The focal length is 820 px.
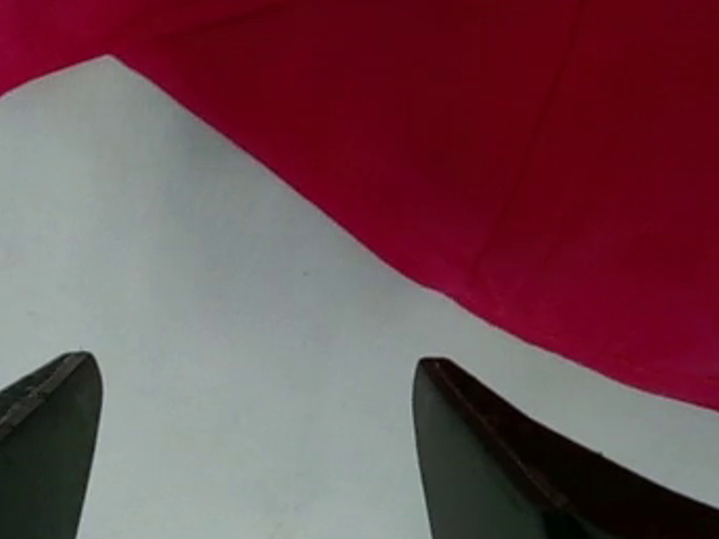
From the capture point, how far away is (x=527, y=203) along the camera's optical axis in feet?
0.571

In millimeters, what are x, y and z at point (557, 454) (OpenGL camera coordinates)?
(23, -22, -98)

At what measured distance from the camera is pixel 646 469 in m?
0.219

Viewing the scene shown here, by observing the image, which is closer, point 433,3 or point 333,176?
point 433,3

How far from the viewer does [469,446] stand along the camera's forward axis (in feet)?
0.358

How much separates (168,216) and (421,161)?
61mm

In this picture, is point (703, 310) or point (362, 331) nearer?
point (703, 310)

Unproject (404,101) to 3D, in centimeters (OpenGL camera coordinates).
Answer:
(0.9, 3.3, -16.4)

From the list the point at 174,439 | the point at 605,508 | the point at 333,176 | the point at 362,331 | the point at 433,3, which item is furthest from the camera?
the point at 174,439

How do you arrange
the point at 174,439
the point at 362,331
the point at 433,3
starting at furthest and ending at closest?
the point at 174,439, the point at 362,331, the point at 433,3

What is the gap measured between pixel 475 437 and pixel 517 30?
83 millimetres

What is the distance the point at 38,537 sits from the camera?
4.41 inches

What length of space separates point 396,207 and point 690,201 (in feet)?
0.194

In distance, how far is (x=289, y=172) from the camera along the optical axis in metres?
0.176

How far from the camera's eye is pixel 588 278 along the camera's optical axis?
0.180 m

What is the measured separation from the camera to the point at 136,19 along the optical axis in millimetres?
159

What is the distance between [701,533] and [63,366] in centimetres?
10.1

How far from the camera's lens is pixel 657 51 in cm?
15.3

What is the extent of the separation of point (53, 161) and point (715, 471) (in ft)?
0.597

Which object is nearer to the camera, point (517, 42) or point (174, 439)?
point (517, 42)

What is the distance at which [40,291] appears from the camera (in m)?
0.207

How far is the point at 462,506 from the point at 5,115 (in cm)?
13.2

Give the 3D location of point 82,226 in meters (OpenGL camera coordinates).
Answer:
(-0.067, 0.010, -0.193)
